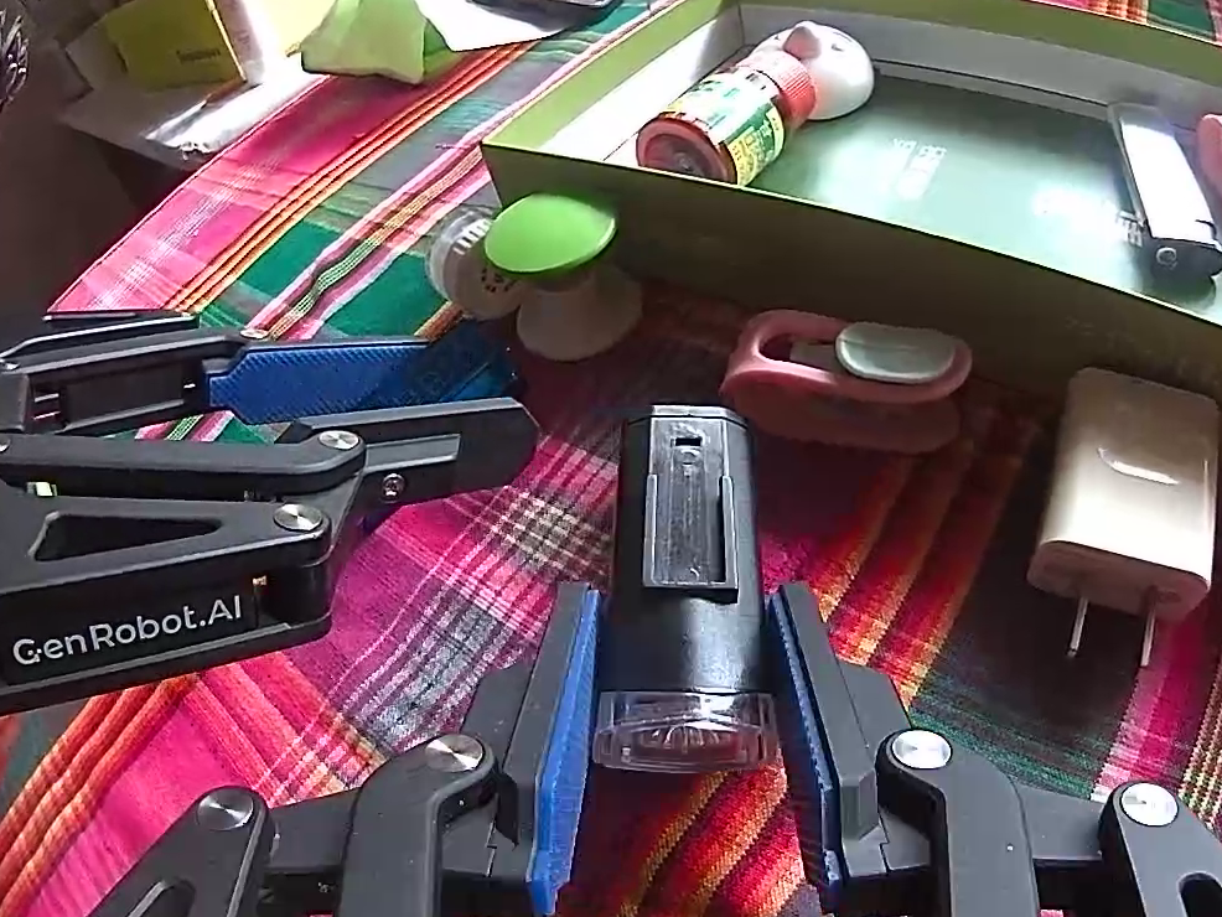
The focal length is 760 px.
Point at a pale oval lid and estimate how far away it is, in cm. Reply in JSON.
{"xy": [876, 352], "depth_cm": 14.1}
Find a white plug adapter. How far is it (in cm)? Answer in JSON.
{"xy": [1130, 514], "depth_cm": 11.1}
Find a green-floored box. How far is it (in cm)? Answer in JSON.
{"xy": [973, 207], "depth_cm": 19.6}
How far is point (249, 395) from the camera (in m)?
0.152
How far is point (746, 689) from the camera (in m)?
0.104
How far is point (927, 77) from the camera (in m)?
0.246
